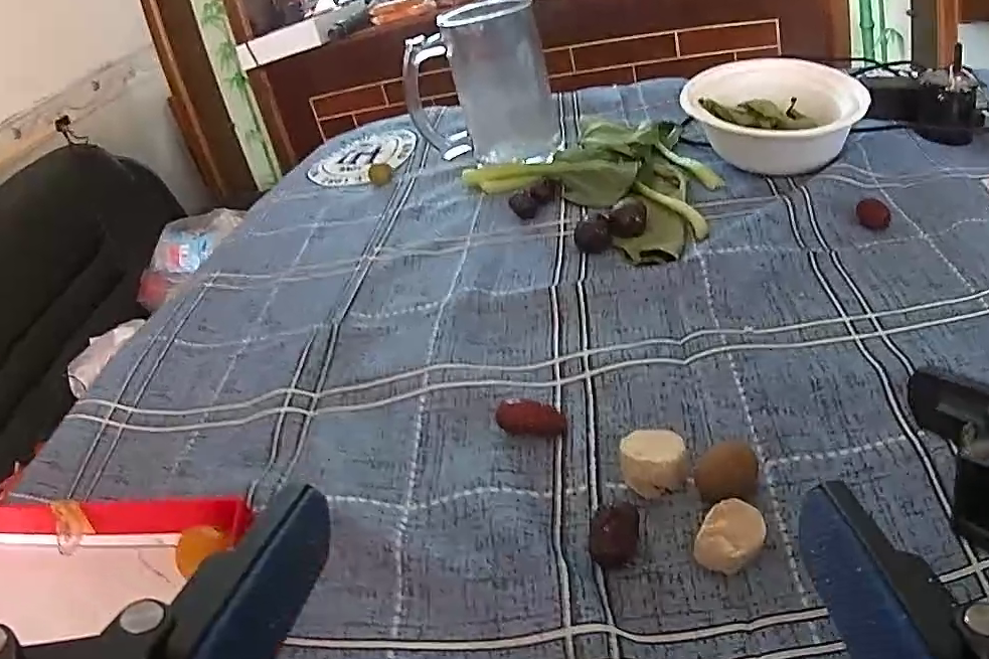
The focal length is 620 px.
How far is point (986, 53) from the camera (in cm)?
296.4
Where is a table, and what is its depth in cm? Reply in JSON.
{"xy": [920, 302], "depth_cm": 29.9}
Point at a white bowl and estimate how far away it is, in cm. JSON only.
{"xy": [775, 147], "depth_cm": 40.5}
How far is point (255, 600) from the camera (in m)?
0.078
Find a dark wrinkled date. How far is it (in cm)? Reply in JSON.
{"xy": [615, 531], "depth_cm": 21.5}
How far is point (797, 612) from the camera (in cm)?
18.5
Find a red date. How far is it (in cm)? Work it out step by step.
Location: (530, 417)
Edge pixels: (493, 415), (567, 422)
Span in the image = √((567 − 493)² + (422 − 415)²) = 74 px
Real span ≈ 3.4 cm
Depth = focal length × real span ÷ span in the image = 620 × 3.4 ÷ 74 = 28.5 cm
